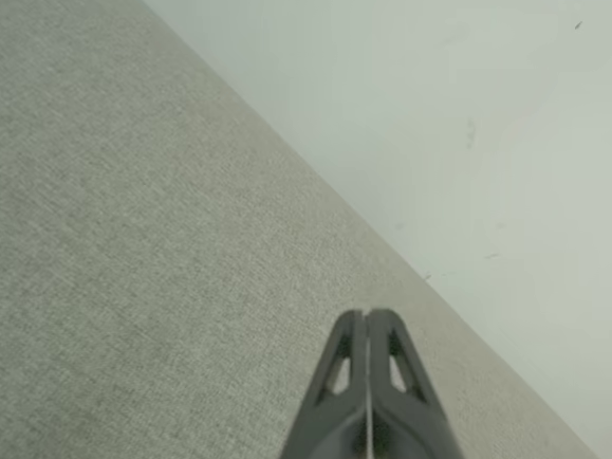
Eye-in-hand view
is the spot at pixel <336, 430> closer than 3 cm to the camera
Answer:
no
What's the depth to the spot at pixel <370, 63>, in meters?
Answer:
0.616 m
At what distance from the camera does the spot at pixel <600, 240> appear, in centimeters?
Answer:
66.3 cm
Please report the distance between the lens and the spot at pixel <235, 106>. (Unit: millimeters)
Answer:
384 mm
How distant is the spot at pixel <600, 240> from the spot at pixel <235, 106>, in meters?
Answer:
0.537 m
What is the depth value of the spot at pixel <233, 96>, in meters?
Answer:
0.394 m
